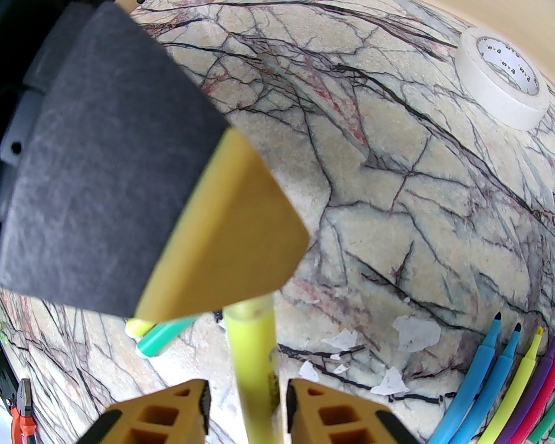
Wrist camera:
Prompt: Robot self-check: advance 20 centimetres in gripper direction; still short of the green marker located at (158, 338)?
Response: No.

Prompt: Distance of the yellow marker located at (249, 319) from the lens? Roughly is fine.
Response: About 8 centimetres.

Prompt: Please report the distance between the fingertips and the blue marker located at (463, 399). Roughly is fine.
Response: About 15 centimetres.

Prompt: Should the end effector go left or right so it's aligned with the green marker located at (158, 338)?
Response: Left.

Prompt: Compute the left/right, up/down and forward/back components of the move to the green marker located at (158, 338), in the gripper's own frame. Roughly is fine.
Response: Left by 7 centimetres / down by 7 centimetres / forward by 7 centimetres.

